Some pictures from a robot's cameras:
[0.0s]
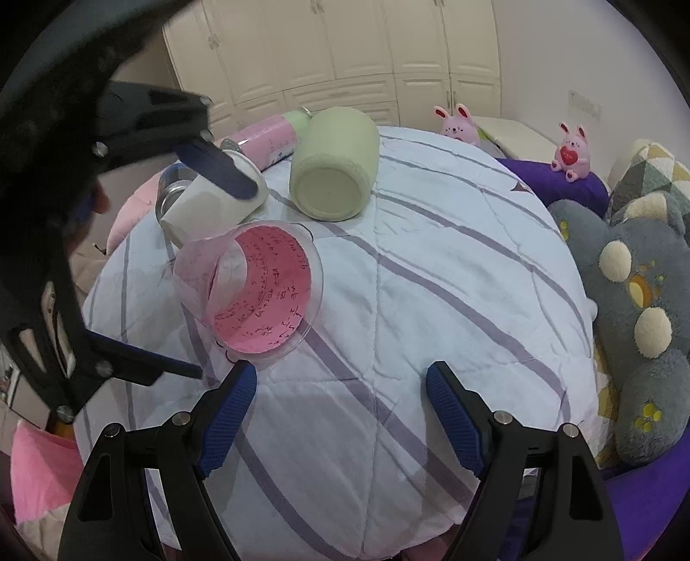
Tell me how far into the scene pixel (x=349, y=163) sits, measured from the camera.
Seen from the camera, pixel (x=349, y=163) lies at a depth of 0.167 m.

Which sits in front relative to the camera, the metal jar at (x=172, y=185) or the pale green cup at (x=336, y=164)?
Between the pale green cup at (x=336, y=164) and the metal jar at (x=172, y=185), the nearer to the camera turns out to be the pale green cup.

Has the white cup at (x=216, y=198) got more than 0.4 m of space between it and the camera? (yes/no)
No.

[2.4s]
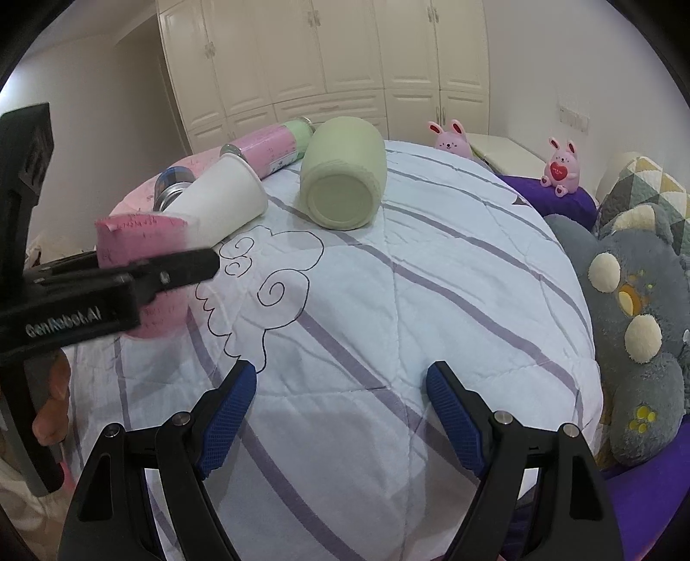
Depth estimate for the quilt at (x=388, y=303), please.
Relative to the camera, the quilt at (x=388, y=303) sits at a depth of 0.146 m.

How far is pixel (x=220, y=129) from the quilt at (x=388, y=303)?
Pixel (x=220, y=129) and the quilt at (x=388, y=303) are 2.177 m apart.

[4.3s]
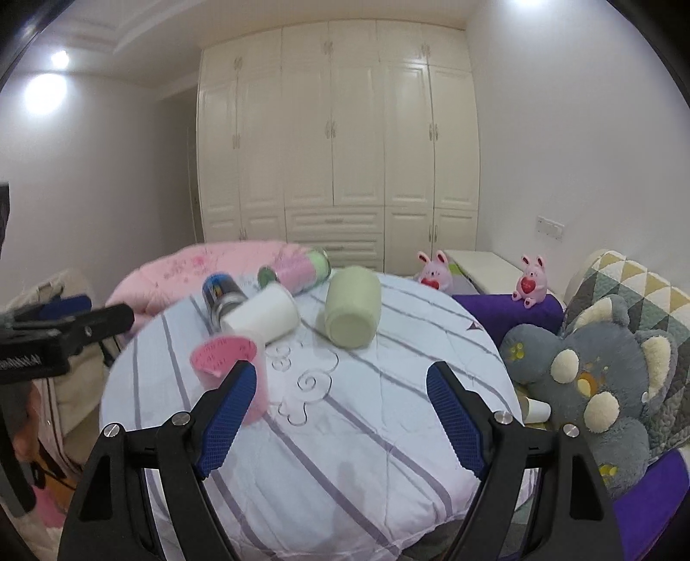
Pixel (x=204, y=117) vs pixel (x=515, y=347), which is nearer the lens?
Of pixel (x=204, y=117) and pixel (x=515, y=347), the one in front from the camera's view is pixel (x=515, y=347).

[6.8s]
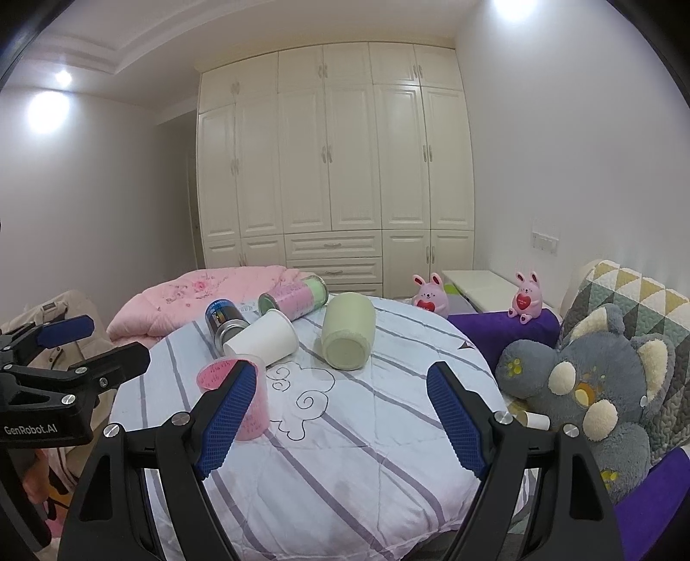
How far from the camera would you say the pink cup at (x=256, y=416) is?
The pink cup at (x=256, y=416) sits 0.223 m from the camera.

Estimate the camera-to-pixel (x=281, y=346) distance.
Along the camera's viewing axis, pixel (x=281, y=346) is 0.341 m out.

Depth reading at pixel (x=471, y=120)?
From the lens, pixel (x=471, y=120) is about 1.582 m away.

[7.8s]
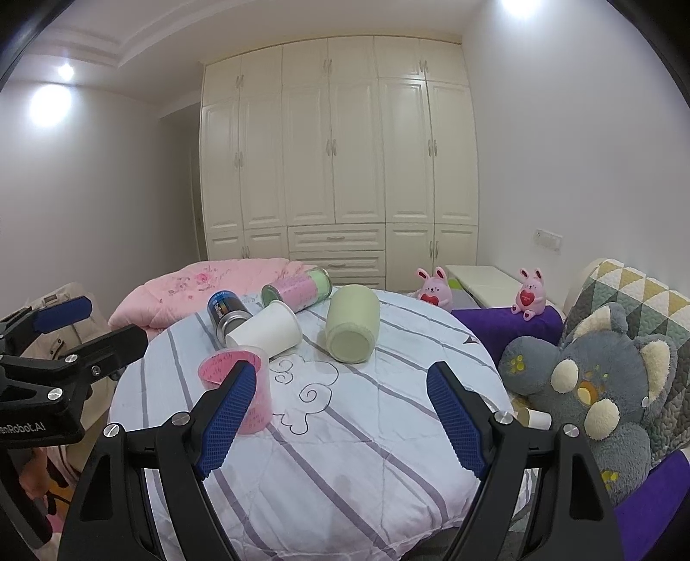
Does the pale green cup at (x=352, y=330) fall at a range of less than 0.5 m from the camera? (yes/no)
Yes.

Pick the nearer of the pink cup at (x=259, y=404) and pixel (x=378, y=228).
Of the pink cup at (x=259, y=404) and pixel (x=378, y=228), the one in front from the camera's view is the pink cup at (x=259, y=404).

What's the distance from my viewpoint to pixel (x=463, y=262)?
In this image, the depth of pixel (x=463, y=262) is roughly 2.032 m.

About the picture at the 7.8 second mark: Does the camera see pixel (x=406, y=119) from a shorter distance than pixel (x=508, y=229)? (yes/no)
No.

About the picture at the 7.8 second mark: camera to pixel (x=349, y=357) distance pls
Measured from the camera, pixel (x=349, y=357) is 0.328 m away.

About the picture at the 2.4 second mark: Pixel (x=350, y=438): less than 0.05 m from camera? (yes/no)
No.

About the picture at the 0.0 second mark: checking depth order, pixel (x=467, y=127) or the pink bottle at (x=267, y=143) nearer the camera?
Of pixel (x=467, y=127) and the pink bottle at (x=267, y=143), the shallower in depth is the pink bottle at (x=267, y=143).

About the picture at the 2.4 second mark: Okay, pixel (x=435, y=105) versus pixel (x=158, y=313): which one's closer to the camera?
For pixel (x=435, y=105) versus pixel (x=158, y=313), closer to the camera is pixel (x=158, y=313).

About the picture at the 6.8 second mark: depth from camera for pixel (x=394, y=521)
The distance from the camera to pixel (x=394, y=521) is 0.141 m.

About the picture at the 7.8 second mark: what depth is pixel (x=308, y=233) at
The distance from the camera to pixel (x=308, y=233) is 2.074 m.

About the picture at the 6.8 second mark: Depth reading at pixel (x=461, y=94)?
Along the camera's viewing axis, pixel (x=461, y=94) is 1.569 m out.

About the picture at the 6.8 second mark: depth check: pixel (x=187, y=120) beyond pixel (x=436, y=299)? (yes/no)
Yes.

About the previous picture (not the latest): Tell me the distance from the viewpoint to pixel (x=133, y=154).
The distance from the camera to pixel (x=133, y=154) is 1.929 m.

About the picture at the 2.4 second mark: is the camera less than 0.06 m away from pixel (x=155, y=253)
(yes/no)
No.

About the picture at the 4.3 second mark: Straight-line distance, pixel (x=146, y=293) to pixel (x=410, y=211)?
distance from pixel (x=146, y=293) to pixel (x=410, y=211) is roughly 1.827 m

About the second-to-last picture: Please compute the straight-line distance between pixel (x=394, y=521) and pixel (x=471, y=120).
The distance of pixel (x=394, y=521) from pixel (x=471, y=120) is about 2.345 m.

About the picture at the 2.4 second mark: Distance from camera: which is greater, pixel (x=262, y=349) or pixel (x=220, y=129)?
In terms of distance to the camera, between pixel (x=262, y=349) and pixel (x=220, y=129) the larger belongs to pixel (x=220, y=129).

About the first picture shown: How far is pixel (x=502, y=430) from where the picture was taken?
From where the picture was taken, pixel (x=502, y=430) is about 0.064 m away.

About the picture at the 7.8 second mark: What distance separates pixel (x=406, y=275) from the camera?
From where the picture was taken, pixel (x=406, y=275) is about 2.119 m away.

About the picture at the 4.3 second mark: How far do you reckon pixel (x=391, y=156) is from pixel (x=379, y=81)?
The segment joining pixel (x=391, y=156) and pixel (x=379, y=81) has a length of 0.642 m.

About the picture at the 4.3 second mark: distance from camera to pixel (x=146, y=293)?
Pixel (x=146, y=293) appears at a camera distance of 0.893 m.

